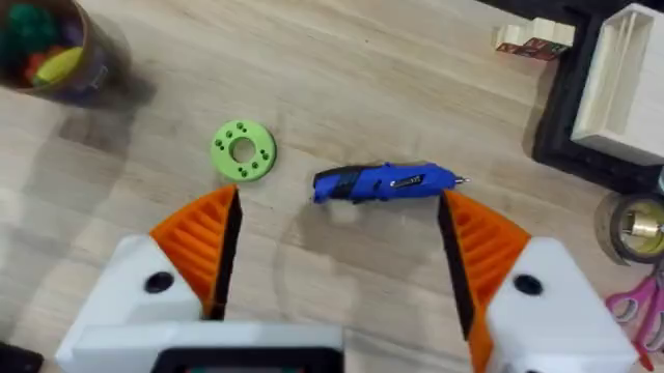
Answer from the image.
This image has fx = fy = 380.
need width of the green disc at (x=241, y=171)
9.0 cm
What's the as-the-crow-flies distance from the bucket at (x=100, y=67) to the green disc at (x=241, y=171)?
22.5 cm
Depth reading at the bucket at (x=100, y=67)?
49.8 cm
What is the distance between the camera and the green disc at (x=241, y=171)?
54.4 cm
